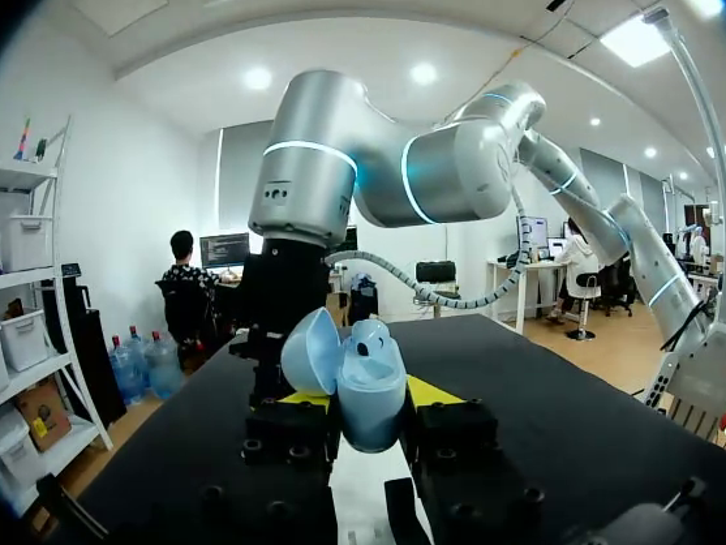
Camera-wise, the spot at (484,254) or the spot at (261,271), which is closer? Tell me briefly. The spot at (261,271), by the look of it.
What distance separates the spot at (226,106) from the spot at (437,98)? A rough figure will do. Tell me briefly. Close to 2.2 m.
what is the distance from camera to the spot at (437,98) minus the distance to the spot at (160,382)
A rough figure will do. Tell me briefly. Around 1.0 m deeper.
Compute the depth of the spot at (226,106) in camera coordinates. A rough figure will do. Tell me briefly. I'd estimate 2.2 m.
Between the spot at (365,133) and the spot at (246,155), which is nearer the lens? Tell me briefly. The closer one is the spot at (365,133).
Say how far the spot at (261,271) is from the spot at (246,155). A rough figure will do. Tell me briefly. 3.1 m or so.
